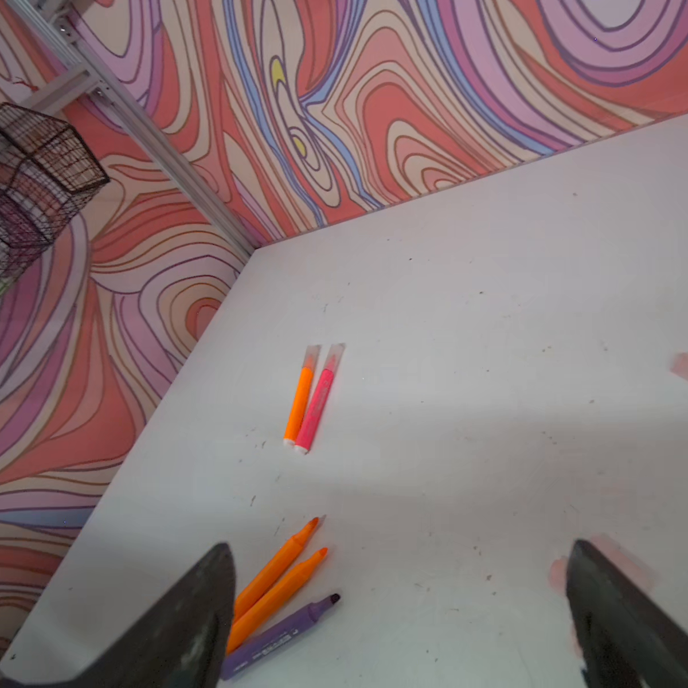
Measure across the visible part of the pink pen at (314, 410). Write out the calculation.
Physical span ≈ 13.9 cm
Endpoints: (300, 452), (337, 344)
Apparent span = sqrt((337 - 300)^2 + (452 - 344)^2) = 114 px
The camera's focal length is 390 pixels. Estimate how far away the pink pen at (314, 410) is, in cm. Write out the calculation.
Distance from the camera = focal length * physical span / apparent span = 390 * 13.9 / 114 = 47.6 cm
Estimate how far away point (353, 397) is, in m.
0.450
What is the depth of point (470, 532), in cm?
30.0
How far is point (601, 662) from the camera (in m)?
0.081
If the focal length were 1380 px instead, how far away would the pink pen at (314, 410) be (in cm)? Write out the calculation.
Distance from the camera = focal length * physical span / apparent span = 1380 * 13.9 / 114 = 168.3 cm
